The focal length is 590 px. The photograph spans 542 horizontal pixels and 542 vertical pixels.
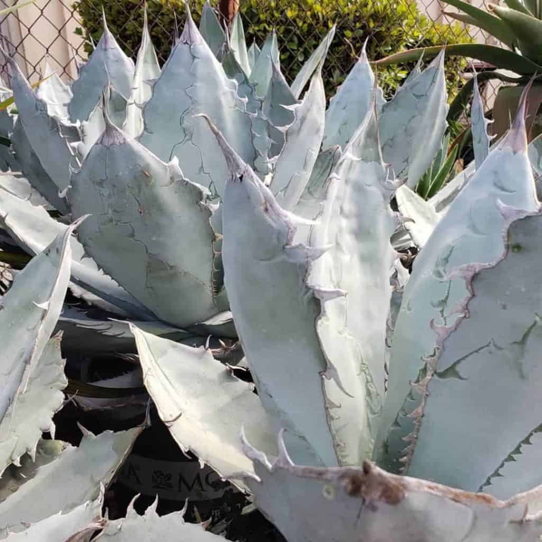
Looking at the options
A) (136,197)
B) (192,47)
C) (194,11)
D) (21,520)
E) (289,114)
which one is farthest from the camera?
(194,11)

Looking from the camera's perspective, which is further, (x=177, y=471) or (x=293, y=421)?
(x=177, y=471)

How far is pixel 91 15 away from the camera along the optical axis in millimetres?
3615

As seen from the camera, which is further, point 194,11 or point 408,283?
point 194,11

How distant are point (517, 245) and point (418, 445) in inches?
5.4

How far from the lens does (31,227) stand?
648mm

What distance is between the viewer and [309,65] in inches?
36.0

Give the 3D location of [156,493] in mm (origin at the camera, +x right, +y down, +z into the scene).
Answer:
(-108, 210, 558)

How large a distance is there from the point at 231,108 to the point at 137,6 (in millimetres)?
3218

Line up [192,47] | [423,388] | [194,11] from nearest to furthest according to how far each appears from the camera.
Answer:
[423,388]
[192,47]
[194,11]

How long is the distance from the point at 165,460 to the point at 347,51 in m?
3.20

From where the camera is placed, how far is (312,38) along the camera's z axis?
3.36 meters

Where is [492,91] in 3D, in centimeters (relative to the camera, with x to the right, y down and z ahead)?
(161, -130, 429)

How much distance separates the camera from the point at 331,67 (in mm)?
3299

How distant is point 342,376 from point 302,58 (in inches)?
127

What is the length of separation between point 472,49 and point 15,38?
405cm

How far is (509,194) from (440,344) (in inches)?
4.5

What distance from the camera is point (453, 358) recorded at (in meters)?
0.31

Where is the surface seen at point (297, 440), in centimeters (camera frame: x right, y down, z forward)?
(2, 11, 37)

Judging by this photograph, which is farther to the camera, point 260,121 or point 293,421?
point 260,121

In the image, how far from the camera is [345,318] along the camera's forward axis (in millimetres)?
400

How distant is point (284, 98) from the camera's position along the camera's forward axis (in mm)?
787

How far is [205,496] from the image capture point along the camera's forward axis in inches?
21.7
